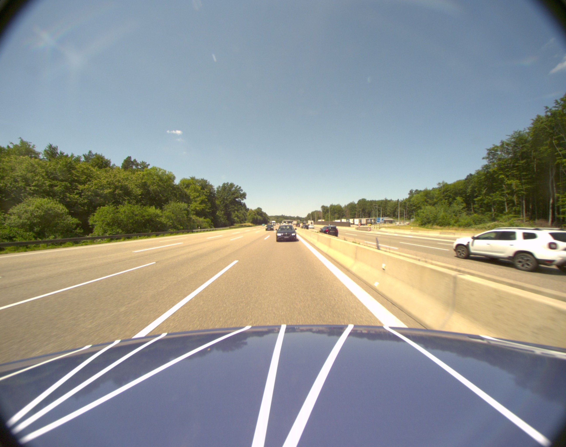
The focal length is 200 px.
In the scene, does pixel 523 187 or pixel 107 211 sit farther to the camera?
pixel 523 187

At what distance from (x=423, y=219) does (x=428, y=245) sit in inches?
2426

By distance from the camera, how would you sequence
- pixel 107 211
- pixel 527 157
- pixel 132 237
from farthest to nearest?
1. pixel 527 157
2. pixel 107 211
3. pixel 132 237

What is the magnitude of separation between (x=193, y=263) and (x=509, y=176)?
9661cm

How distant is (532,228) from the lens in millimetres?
36011

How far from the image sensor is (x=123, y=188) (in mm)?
40637

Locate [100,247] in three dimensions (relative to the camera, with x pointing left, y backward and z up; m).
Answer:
(16.31, -17.67, -1.93)

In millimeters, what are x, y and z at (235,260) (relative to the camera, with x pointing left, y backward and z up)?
(2270, -9186, -1627)

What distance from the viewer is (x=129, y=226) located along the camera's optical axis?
3187cm

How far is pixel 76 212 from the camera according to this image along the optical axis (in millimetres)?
33830

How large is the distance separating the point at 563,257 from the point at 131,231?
41935 mm

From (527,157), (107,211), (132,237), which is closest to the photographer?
(132,237)

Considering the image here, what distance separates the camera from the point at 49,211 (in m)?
21.1

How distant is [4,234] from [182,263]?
21.8m

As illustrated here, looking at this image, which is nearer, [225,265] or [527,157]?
[225,265]

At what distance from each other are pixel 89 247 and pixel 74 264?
1156cm

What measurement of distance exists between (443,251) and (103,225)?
127 ft

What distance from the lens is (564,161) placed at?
137ft

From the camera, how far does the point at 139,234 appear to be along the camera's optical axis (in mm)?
26905

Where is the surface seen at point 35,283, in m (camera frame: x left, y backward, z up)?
(7.93, -6.35, -1.83)

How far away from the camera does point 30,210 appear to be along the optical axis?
1972cm

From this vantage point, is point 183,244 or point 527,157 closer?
point 183,244

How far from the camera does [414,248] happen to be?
49.4ft
